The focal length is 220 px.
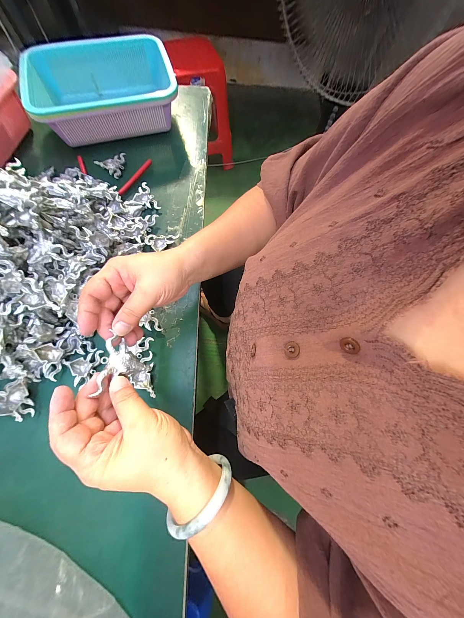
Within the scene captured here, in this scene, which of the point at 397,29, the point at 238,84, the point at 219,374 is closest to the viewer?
the point at 397,29

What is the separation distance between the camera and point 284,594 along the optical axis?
0.548ft

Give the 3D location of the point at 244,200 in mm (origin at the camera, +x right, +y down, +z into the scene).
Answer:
(17, -155, 307)

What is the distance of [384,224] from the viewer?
0.473ft

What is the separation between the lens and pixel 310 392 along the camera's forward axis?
0.152 meters

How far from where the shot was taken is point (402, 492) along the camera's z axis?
0.111 m

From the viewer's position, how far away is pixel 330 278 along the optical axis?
0.162 metres

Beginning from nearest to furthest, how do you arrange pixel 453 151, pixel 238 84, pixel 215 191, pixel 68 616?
pixel 453 151 → pixel 68 616 → pixel 215 191 → pixel 238 84

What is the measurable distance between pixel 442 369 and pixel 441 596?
0.328 feet

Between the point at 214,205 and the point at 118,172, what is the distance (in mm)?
933

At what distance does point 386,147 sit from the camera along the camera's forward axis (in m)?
0.158

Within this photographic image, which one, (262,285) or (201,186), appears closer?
(262,285)

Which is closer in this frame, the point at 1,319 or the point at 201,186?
the point at 1,319

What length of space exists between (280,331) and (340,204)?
0.114m

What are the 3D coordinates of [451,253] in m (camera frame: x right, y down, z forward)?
(0.123, -0.031, 0.121)

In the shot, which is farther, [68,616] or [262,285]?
[68,616]

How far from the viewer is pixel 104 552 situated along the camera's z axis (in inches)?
10.34

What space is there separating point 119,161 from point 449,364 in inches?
21.82

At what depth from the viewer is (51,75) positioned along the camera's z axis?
42.3 centimetres

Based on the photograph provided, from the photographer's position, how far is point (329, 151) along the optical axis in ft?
0.676

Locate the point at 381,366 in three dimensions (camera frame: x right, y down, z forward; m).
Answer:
(0.093, 0.035, 0.133)

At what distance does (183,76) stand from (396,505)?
1.376 metres

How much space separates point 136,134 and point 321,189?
0.450 meters
